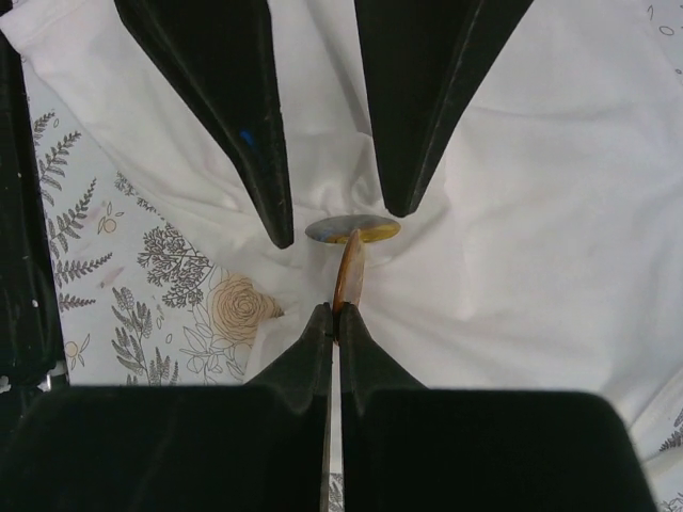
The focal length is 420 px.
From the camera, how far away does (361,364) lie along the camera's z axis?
9.1 cm

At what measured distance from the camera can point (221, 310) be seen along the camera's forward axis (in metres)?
0.227

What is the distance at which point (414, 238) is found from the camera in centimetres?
21.8

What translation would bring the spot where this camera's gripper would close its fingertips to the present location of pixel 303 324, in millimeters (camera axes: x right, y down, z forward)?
(-19, 14, 70)

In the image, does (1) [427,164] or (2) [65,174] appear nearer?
(1) [427,164]

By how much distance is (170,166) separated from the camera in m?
0.231

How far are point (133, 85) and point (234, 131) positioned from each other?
0.629 ft

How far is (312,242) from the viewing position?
22.0cm

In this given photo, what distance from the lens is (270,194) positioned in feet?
0.337

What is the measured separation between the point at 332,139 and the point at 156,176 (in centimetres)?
10.0

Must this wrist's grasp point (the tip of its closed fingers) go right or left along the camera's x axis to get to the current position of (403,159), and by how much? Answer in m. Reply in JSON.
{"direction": "right", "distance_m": 0.019}

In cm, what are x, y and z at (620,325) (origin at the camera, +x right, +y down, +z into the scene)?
(14.2, 3.3, 21.1)

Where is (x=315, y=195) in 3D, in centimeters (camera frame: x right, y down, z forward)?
(-1.4, -3.4, 22.3)

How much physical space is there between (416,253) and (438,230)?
1.6cm

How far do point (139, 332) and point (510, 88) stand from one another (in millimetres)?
239

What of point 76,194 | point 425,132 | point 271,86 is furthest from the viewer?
point 76,194

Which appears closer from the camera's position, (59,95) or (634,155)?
(634,155)

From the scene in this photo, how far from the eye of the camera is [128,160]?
233mm

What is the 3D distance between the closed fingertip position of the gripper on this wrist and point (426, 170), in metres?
0.060

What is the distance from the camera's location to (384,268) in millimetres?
219

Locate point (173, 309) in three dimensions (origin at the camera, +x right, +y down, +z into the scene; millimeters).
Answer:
(-93, 27, 229)

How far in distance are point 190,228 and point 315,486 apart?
19.2 centimetres

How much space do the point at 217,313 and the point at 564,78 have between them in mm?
221

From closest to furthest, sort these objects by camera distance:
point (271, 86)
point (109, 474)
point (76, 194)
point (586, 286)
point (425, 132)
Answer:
point (109, 474)
point (271, 86)
point (425, 132)
point (586, 286)
point (76, 194)

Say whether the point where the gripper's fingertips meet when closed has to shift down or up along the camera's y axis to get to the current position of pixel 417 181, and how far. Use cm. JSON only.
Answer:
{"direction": "up", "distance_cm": 4.2}

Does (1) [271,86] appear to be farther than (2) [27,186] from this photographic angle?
No

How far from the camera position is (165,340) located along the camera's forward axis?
230 mm
